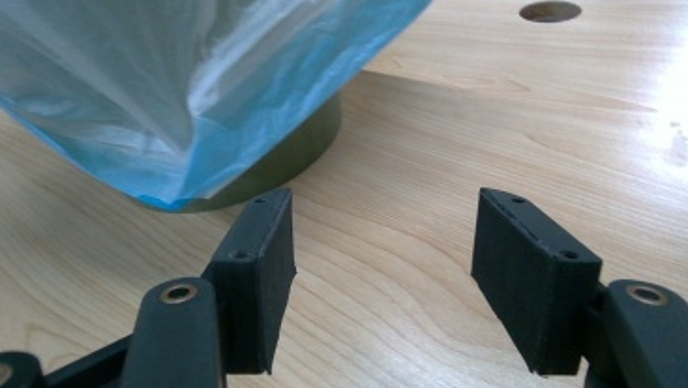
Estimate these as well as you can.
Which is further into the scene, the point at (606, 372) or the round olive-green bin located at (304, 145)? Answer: the round olive-green bin located at (304, 145)
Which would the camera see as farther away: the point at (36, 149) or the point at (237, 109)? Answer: the point at (36, 149)
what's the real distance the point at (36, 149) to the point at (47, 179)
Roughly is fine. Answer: around 6 centimeters
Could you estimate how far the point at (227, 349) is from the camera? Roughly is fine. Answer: around 8 centimeters
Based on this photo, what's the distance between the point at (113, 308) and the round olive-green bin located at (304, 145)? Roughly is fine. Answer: around 13 centimeters
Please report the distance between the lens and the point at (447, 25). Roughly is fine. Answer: around 37 centimeters
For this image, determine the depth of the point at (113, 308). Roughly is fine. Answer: around 19 centimeters
